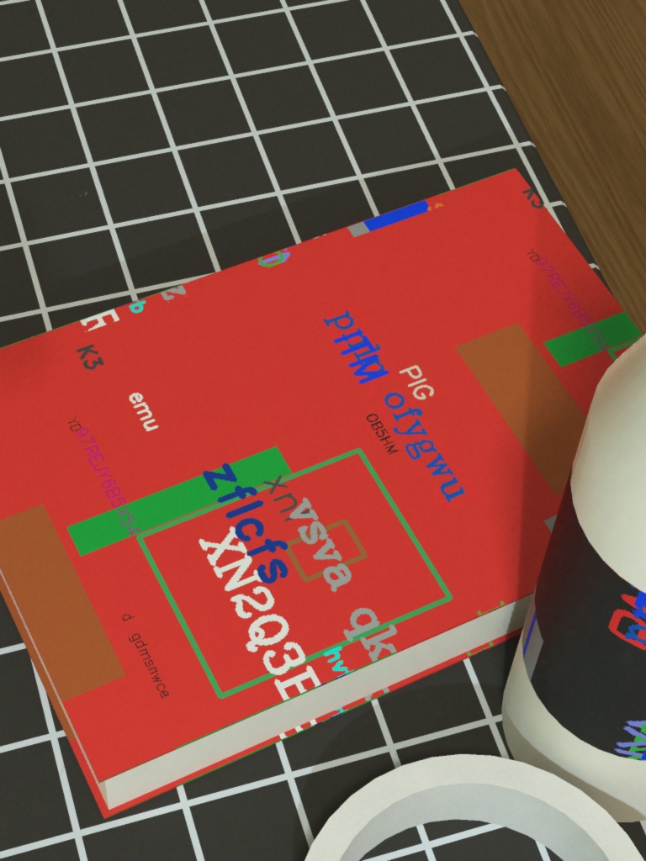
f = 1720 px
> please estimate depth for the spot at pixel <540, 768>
The spot at pixel <540, 768> has a depth from the camera of 0.456 metres.
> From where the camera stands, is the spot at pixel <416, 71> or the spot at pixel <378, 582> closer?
Comparing the spot at pixel <416, 71> with the spot at pixel <378, 582>, the nearer to the camera is the spot at pixel <378, 582>.
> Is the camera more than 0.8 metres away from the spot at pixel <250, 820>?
no
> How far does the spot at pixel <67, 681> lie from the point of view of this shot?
The spot at pixel <67, 681> sits 0.449 metres from the camera.
